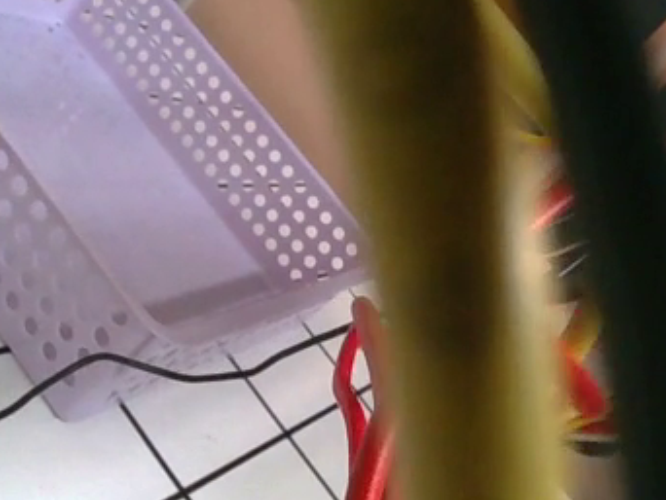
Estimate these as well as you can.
the spot at (172,497) compared to the spot at (320,213), nearer - the spot at (172,497)
the spot at (191,14) compared to the spot at (47,358), nearer - the spot at (47,358)
the spot at (267,366) compared to the spot at (291,37), nearer - the spot at (267,366)
the spot at (84,176) depth from viewpoint - 499 millimetres
dist the spot at (172,497) to the spot at (84,176) - 227 millimetres
